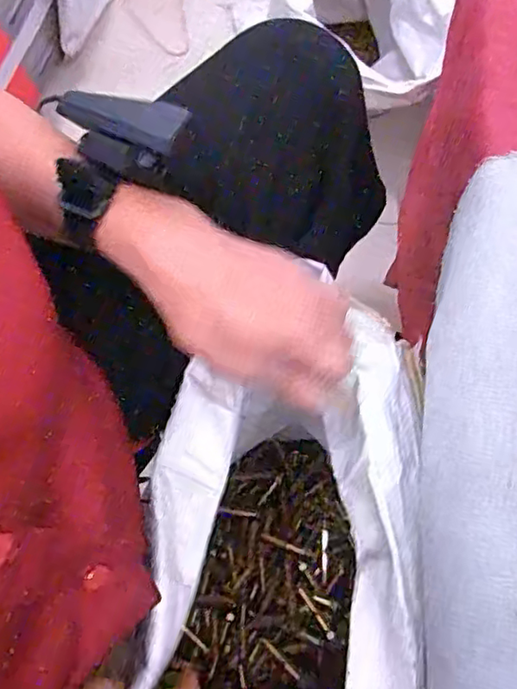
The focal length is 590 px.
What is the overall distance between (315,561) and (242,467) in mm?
129

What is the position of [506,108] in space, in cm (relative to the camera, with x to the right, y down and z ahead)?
(17.7, -16.9, 39.7)

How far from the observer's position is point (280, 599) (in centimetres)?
57.6

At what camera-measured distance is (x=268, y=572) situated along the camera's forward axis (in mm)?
587

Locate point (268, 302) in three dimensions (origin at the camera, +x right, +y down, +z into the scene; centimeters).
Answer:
(0.6, -2.4, 31.5)

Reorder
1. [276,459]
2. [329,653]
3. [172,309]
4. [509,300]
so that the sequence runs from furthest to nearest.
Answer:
[276,459]
[329,653]
[509,300]
[172,309]

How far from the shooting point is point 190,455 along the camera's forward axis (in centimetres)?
40.4

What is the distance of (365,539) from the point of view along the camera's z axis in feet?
1.245

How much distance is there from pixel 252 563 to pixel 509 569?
33.6 cm

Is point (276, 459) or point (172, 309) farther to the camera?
point (276, 459)

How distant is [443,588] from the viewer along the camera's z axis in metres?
0.318

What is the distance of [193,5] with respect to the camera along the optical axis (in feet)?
3.541

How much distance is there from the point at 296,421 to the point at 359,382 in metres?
0.151

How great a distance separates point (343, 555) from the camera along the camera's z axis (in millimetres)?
605

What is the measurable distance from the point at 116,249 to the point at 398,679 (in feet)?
0.894

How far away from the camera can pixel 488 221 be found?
365mm

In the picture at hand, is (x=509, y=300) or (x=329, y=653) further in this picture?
(x=329, y=653)

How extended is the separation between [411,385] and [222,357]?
0.571 ft

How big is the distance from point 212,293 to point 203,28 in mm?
961

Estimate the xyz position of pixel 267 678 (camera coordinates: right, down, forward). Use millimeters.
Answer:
(10, 294, 568)

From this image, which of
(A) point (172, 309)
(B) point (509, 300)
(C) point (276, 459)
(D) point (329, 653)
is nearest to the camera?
(A) point (172, 309)

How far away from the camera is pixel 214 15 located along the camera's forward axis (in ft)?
3.478

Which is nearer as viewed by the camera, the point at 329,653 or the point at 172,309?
the point at 172,309
